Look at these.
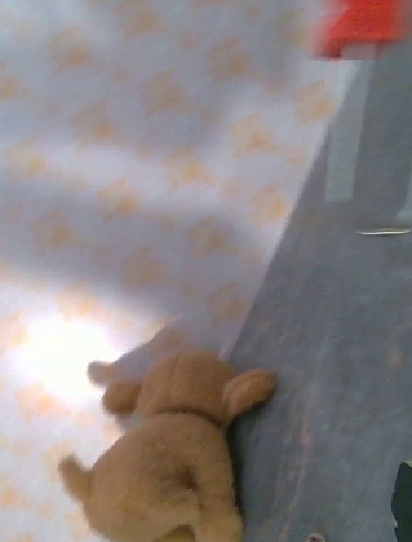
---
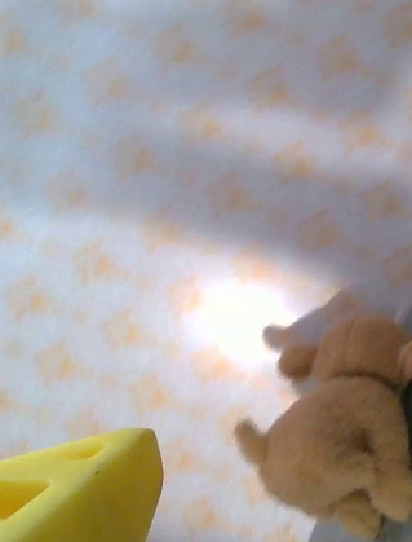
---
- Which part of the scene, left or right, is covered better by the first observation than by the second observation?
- right
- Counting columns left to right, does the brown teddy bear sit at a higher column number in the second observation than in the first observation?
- yes
